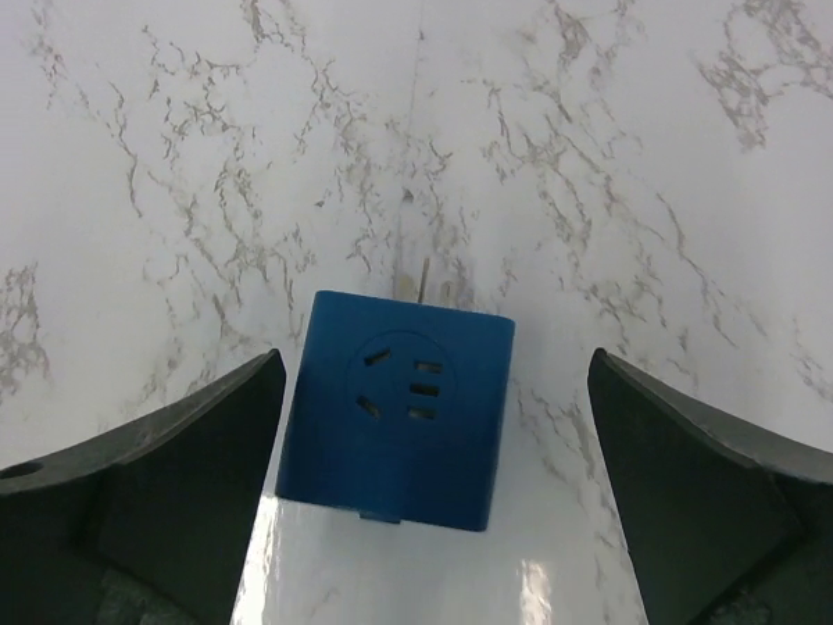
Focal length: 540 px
Operator: Rebuilding this photo as paper cutout layers, should the blue cube adapter be placed in front of the metal prong?
Robot: Yes.
Operator: In OpenGL-style texture coordinates with v = 0 at the bottom of the image, which has the greater v, the blue cube adapter or the metal prong?
Robot: The metal prong.
